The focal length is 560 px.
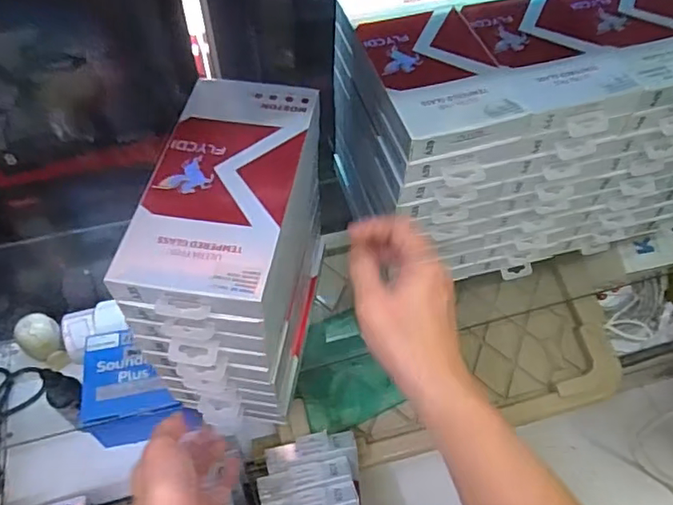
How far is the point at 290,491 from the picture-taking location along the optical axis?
0.609 metres

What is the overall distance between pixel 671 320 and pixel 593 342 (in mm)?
166

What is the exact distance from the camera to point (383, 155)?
0.503m

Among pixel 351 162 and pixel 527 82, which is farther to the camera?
pixel 351 162

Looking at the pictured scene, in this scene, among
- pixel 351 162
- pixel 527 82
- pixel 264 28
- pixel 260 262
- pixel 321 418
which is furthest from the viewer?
pixel 264 28

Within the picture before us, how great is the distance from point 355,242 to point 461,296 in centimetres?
40.0

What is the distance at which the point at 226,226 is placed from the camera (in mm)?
379

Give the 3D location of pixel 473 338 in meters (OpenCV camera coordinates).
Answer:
(0.190, 0.120, 0.780)

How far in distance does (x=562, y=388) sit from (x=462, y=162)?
1.457ft

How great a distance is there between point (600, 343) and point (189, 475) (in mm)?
600

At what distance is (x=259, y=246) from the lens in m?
0.366

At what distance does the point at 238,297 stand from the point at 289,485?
347 millimetres

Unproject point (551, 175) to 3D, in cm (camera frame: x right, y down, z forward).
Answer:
(19.4, -6.9, 50.6)

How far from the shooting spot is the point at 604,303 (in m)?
0.867

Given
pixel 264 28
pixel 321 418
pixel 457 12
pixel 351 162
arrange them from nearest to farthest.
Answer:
1. pixel 457 12
2. pixel 351 162
3. pixel 321 418
4. pixel 264 28

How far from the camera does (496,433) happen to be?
0.350 m

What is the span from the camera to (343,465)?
2.059ft

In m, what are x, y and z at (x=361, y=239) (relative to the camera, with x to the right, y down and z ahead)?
(0.019, -0.010, 0.439)

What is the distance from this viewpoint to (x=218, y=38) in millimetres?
806

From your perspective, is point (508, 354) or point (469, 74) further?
point (508, 354)

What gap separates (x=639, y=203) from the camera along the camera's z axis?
595mm

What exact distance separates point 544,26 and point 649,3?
11.1 centimetres

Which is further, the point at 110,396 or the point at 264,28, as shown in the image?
the point at 264,28
